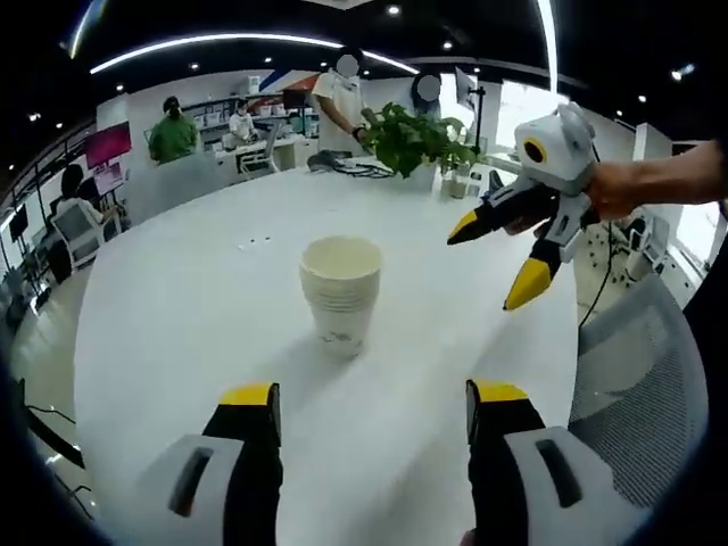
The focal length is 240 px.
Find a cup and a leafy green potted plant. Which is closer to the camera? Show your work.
Cup: pixel (339, 264), depth ~ 22.1 cm
Leafy green potted plant: pixel (407, 142), depth ~ 65.7 cm
Compare the depths: 22.1 < 65.7
Answer: cup
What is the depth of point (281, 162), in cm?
275.3
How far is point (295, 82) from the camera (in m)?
4.148
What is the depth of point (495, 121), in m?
3.936
